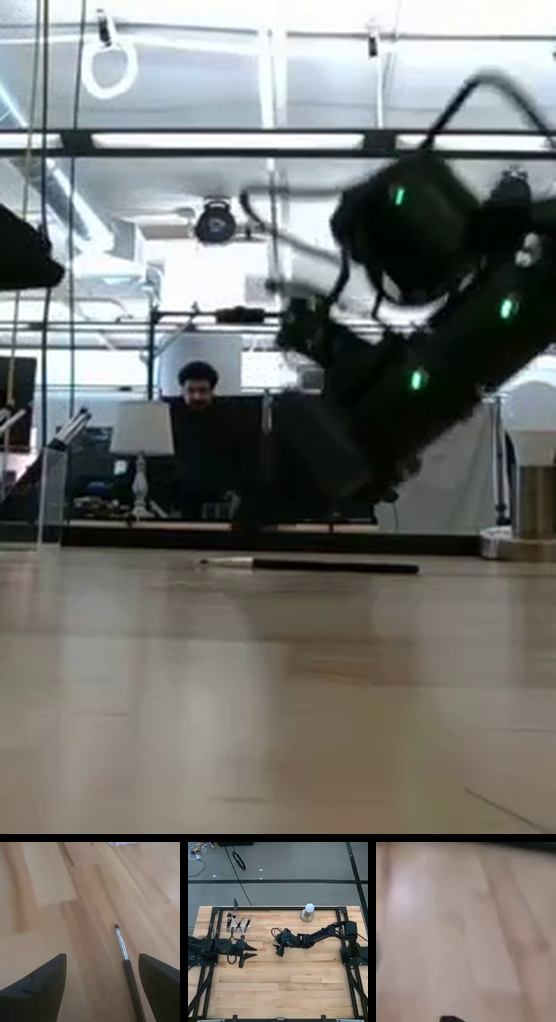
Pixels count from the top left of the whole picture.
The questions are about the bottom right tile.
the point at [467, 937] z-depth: 44.2 centimetres
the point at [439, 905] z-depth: 48.1 centimetres
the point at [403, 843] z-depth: 60.6 centimetres
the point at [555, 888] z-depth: 60.0 centimetres
